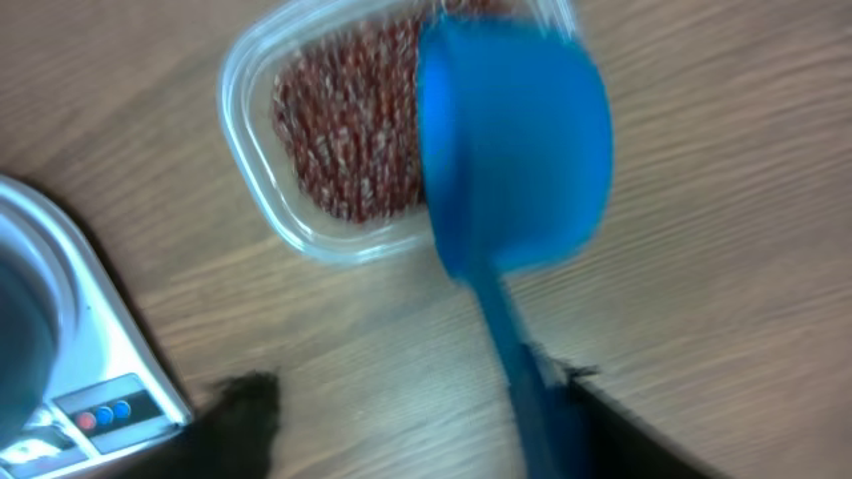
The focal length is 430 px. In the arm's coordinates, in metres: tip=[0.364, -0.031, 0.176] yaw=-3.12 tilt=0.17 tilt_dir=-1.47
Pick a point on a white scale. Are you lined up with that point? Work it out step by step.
White scale: pixel (113, 410)
Spot straight below the gripper: (428, 216)
Offset right in the image ≈ -0.218 m
Offset up in the image ≈ -0.136 m
Image right, in the arm's axes = (cos(yaw), sin(yaw)) = (cos(-3.12), sin(-3.12)) = (-1.000, -0.022)
Image up, in the arm's axes = (-sin(yaw), cos(yaw)) = (0.022, -1.000)
Move = offset right × image right + offset up × image up = -0.218 × (-1.000, -0.022) + (-0.136) × (0.022, -1.000) = (0.215, 0.141) m
Goal = tip + move = (0.364, -0.031) + (0.215, 0.141) = (0.579, 0.110) m
Length of the move = √(0.215² + 0.141²) = 0.257 m
Lined up (within 0.02 m)? 0.257 ≥ 0.02, so no
